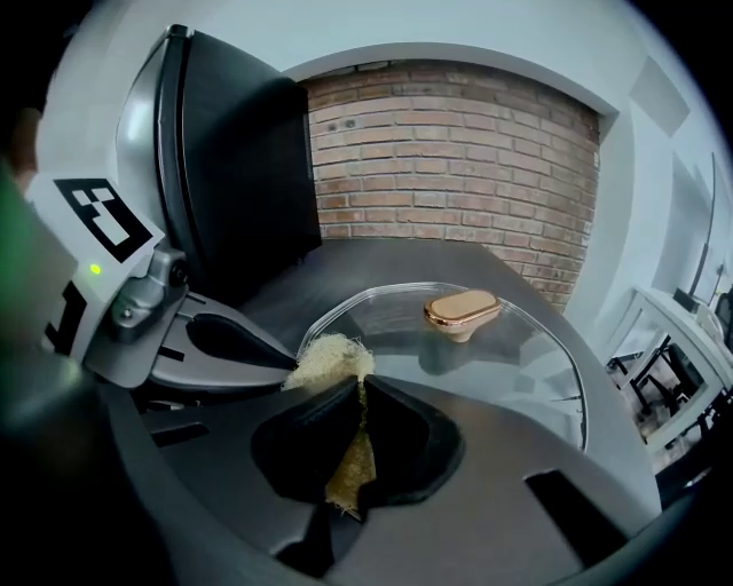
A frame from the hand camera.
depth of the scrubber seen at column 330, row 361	12.1 centimeters
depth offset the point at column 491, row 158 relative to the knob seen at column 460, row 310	31.4 centimeters
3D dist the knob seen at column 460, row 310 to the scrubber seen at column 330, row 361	10.5 centimeters
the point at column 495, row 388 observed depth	12.2 centimeters
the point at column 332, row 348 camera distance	12.6 centimeters
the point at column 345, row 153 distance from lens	55.0 centimeters
